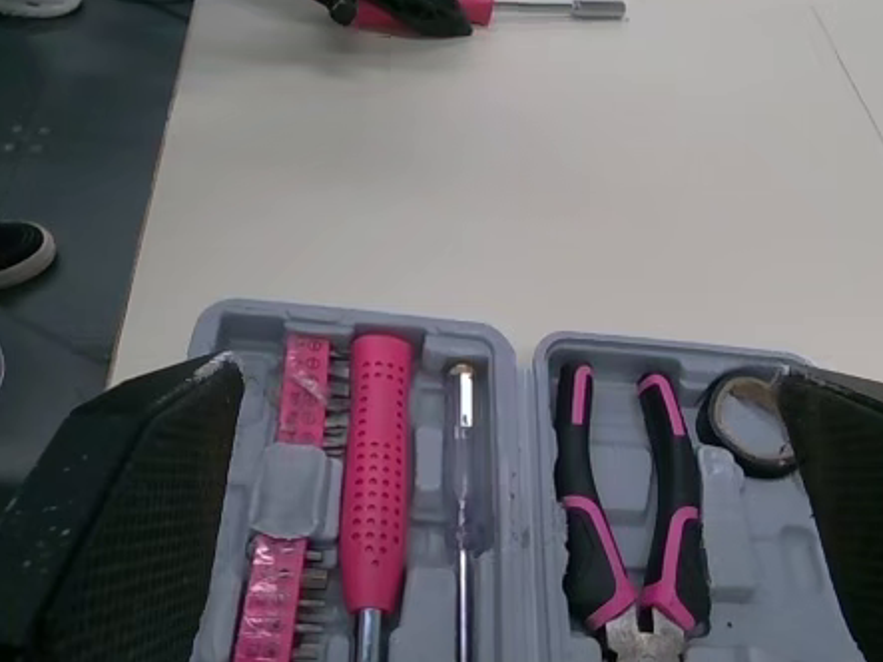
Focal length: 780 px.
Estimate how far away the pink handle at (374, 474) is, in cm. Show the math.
Physical size ≈ 2.1 cm
Edge pixels: (345, 473), (408, 476)
Apparent size = √((408 - 345)² + (476 - 473)²) = 63 px
Distance = focal length × physical size / apparent size = 780 × 2.1 / 63 = 26.0 cm
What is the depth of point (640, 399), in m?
0.30
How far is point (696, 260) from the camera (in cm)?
36.8
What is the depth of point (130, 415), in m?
0.07
